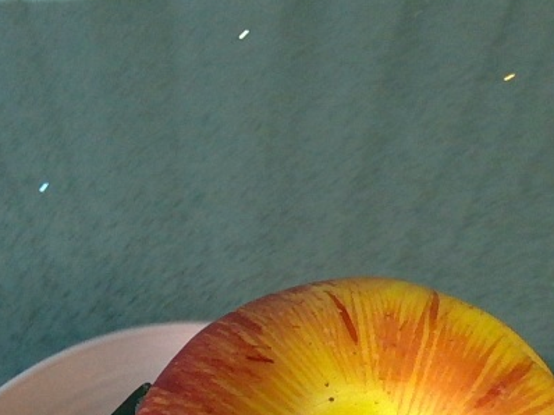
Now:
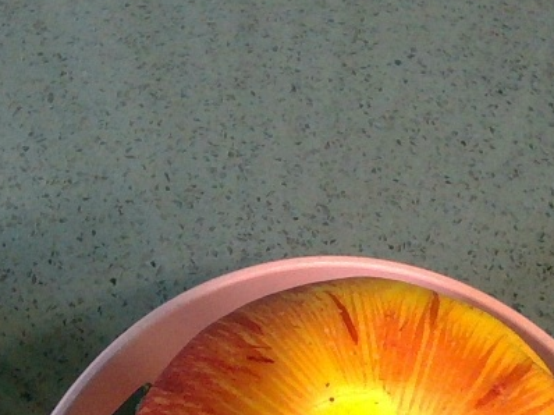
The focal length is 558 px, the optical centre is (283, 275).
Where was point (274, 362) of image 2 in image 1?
moved
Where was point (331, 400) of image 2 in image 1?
moved
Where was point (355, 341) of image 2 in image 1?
moved
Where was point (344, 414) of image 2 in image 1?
moved
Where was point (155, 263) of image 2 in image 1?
hidden
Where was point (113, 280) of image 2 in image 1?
hidden
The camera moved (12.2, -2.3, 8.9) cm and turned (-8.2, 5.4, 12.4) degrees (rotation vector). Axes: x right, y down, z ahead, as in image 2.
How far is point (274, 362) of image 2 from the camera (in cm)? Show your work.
Same point in image 1: it moved, so can't triangulate
Depth: about 7.1 cm
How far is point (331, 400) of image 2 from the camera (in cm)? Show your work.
Same point in image 1: it moved, so can't triangulate
Depth: about 7.0 cm
